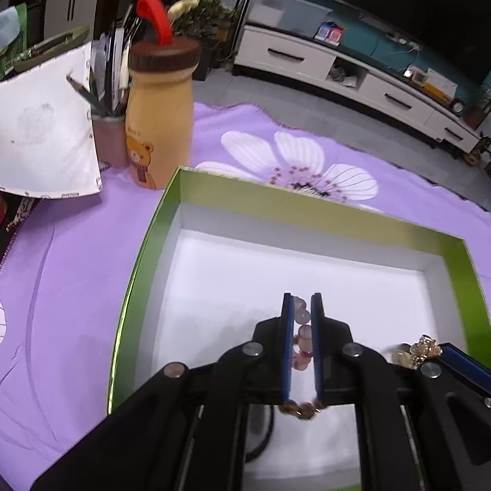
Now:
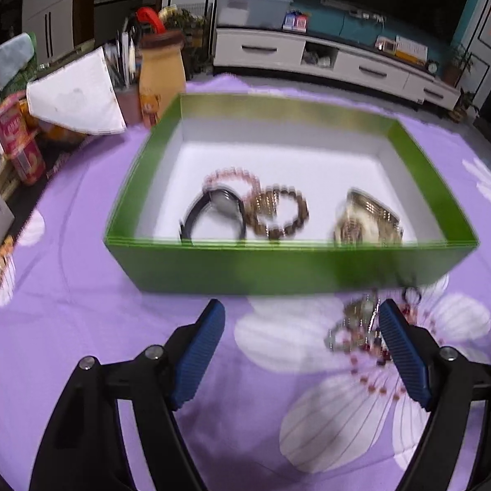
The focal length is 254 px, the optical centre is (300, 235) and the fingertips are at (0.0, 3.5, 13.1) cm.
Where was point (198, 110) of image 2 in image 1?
[202, 193]
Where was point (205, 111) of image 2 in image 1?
[211, 196]
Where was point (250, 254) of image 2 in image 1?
out of view
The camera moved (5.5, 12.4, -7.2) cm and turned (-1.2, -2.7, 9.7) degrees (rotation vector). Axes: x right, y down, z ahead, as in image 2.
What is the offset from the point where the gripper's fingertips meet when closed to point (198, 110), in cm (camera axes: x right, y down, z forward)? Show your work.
Same point in image 1: (202, 193)
Lens distortion: too large to triangulate
Depth ≈ 24.9 cm
Right of the camera ≈ -11.7 cm
Down from the camera ≈ -14.4 cm
From the fingertips = (right, down, depth) − fingertips = (-11.7, -14.4, 24.9) − (0.0, 3.5, 13.1) = (-11.7, -17.9, 11.8) cm
Between the fingers? no
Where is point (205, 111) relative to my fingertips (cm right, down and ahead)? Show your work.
Same point in image 1: (211, 196)
Lens distortion: too large to triangulate
Depth ≈ 25.2 cm
Right of the camera ≈ -11.0 cm
Down from the camera ≈ -14.2 cm
From the fingertips = (right, down, depth) − fingertips = (-11.0, -14.2, 25.2) − (0.0, 3.5, 13.1) = (-11.0, -17.7, 12.1) cm
Between the fingers? no
